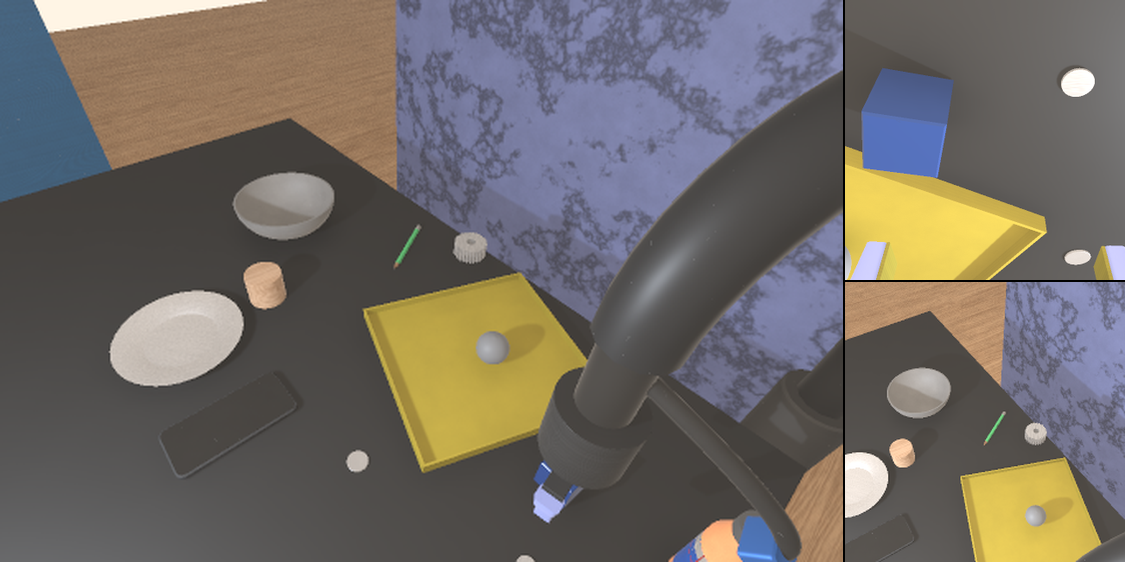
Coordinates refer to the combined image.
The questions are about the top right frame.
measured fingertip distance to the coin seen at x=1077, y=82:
106 millimetres
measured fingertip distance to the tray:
181 millimetres
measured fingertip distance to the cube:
71 millimetres
